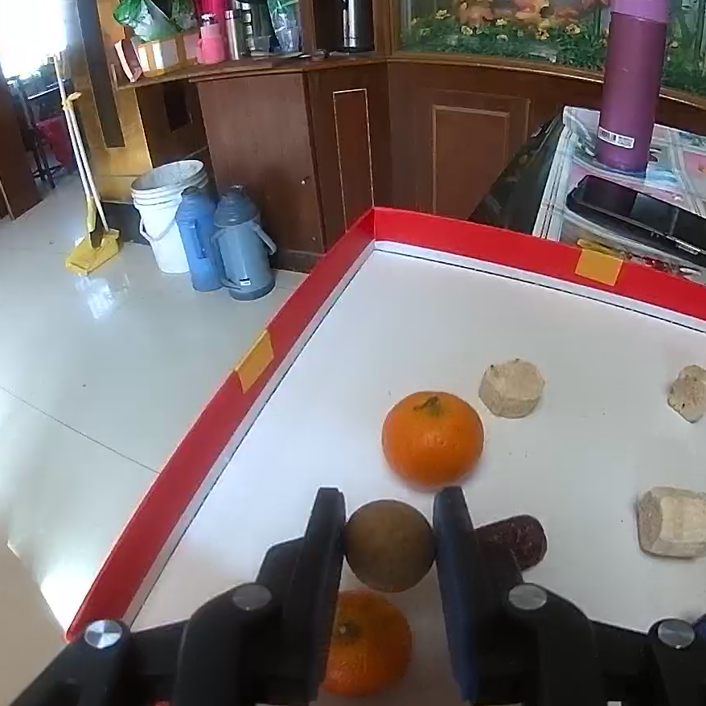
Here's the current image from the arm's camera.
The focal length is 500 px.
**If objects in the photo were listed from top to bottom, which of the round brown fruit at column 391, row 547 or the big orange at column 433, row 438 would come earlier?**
the big orange

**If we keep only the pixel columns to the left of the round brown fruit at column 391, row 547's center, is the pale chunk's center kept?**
no

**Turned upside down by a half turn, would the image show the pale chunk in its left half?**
yes

